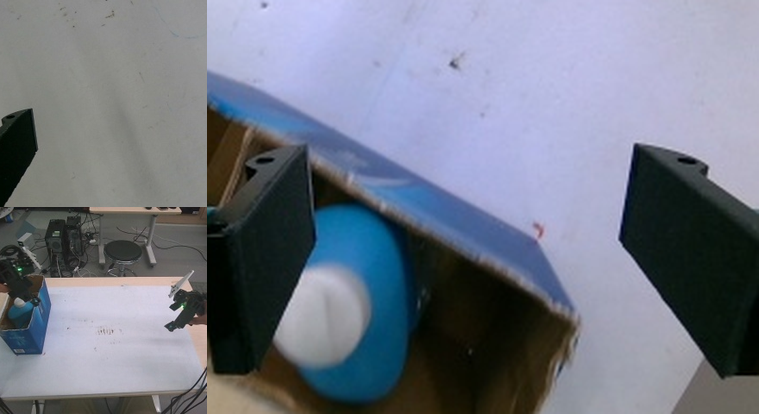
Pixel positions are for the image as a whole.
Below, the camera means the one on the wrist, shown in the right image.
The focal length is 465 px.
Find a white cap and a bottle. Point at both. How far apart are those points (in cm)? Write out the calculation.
White cap: pixel (318, 317), depth ≈ 15.2 cm
Bottle: pixel (350, 302), depth ≈ 15.4 cm
Offset across the image ≈ 1.1 cm
Depth offset = 15.4 - 15.2 = 0.2 cm
Total distance = √(offset across the image² + depth offset²) = √(1.1² + 0.2²) = 1.1 cm
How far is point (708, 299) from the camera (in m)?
0.079
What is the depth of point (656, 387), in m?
0.331
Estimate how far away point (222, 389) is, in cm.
36.0
